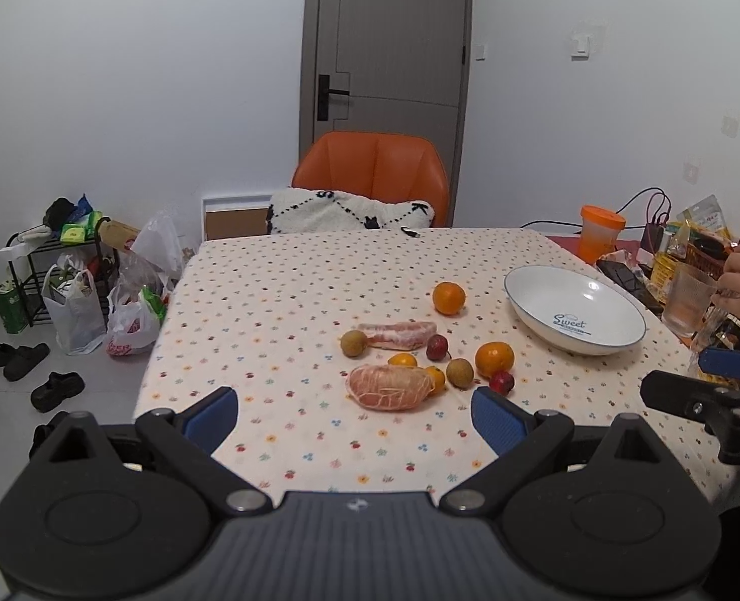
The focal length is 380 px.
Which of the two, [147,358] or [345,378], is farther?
[147,358]

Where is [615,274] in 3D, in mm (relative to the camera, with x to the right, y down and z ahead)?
(451, -48, 580)

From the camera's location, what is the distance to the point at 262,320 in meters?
0.419

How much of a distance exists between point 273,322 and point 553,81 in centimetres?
142.9

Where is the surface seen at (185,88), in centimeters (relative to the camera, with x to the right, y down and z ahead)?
(-85.2, -99.5, 138.6)

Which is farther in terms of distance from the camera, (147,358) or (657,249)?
(147,358)

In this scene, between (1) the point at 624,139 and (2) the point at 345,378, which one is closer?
(2) the point at 345,378

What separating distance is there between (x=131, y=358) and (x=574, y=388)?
1646mm

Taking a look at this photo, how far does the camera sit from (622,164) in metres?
0.956

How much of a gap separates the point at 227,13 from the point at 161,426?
1.898 meters

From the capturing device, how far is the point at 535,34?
1.162 metres

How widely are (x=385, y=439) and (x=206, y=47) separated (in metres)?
1.819

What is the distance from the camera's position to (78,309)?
1.276 meters

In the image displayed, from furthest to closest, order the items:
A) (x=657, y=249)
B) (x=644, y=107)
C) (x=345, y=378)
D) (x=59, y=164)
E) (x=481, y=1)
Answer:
1. (x=481, y=1)
2. (x=59, y=164)
3. (x=644, y=107)
4. (x=657, y=249)
5. (x=345, y=378)

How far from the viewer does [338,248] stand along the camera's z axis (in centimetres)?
62.2

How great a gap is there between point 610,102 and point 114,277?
7.428 ft

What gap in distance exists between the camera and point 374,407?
12.06 inches

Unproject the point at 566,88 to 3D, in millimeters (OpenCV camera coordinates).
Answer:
(749, -798, 1107)

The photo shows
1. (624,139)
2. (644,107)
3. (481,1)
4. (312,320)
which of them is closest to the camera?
(312,320)

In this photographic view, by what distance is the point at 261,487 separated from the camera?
232 millimetres

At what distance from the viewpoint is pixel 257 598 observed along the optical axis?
0.036 metres

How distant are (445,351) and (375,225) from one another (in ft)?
2.389

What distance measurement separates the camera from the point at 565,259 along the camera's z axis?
657 mm
